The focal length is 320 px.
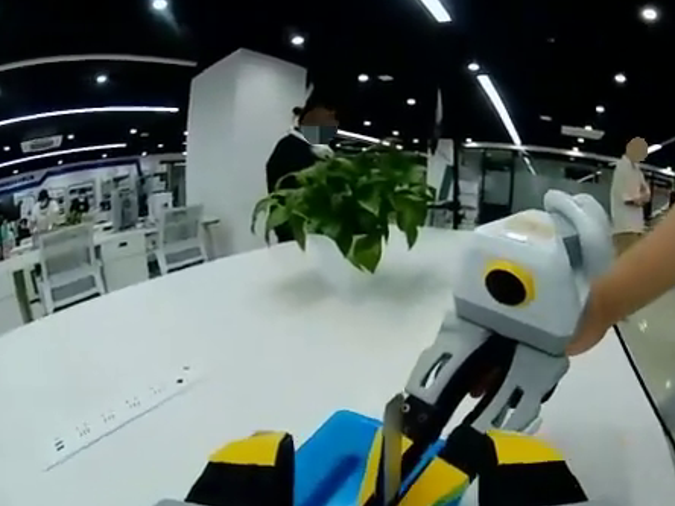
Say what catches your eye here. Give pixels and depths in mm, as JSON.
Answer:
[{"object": "power strip", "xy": [120, 412], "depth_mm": 290}, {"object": "big white table", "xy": [272, 321], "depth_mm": 563}, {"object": "potted plant", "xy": [348, 205], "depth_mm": 623}]

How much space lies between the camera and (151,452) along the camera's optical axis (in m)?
0.237

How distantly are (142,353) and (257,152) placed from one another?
10.062ft

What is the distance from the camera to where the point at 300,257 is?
42.29 inches

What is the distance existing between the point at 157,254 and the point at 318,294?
7.505ft

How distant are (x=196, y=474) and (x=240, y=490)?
23.1cm

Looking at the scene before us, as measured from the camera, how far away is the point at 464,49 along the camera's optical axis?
9.810ft

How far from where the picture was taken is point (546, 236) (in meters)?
0.127

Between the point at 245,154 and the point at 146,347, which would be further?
the point at 245,154

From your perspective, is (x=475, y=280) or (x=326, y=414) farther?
(x=326, y=414)

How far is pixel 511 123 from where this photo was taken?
458.9cm

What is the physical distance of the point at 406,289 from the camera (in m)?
0.718

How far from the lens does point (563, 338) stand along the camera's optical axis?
0.127 metres

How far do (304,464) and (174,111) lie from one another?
5.382 meters

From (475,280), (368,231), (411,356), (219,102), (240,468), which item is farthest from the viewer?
(219,102)

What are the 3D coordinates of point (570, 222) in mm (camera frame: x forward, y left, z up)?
(133, -118, 19)

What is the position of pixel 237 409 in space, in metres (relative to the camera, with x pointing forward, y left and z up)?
(0.318, 0.117, -0.170)

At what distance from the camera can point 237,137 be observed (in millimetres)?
3002
